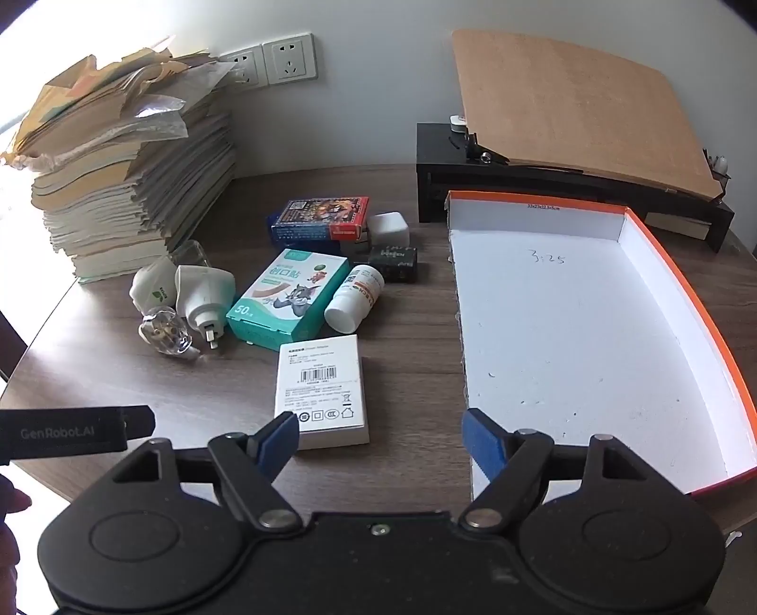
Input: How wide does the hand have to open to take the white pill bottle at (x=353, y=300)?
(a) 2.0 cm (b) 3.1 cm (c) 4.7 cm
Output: b
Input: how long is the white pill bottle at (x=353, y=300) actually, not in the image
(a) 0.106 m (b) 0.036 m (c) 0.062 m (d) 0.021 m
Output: c
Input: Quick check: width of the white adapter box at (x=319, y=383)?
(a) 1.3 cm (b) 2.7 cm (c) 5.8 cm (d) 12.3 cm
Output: c
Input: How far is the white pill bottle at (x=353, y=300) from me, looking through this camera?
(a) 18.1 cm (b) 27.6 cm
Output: b
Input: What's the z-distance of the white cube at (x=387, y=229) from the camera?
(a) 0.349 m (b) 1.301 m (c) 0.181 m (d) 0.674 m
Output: a
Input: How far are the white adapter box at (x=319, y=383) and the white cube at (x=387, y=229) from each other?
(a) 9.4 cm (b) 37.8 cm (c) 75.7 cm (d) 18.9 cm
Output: d
